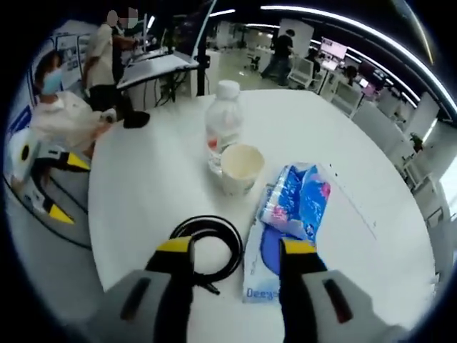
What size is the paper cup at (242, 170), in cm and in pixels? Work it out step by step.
True size ≈ 8.2 cm
Edges: (242, 144), (242, 194)
Apparent size = 194 − 144 = 50 px
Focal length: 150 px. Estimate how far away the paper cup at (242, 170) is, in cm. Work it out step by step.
Depth = focal length × true size / apparent size = 150 × 8.2 / 50 = 24.6 cm
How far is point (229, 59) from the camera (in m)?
4.058
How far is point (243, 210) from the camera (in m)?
0.262
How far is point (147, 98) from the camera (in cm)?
140.0
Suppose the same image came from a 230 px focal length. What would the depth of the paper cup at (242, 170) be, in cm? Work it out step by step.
Depth = focal length × true size / apparent size = 230 × 8.2 / 50 = 37.7 cm
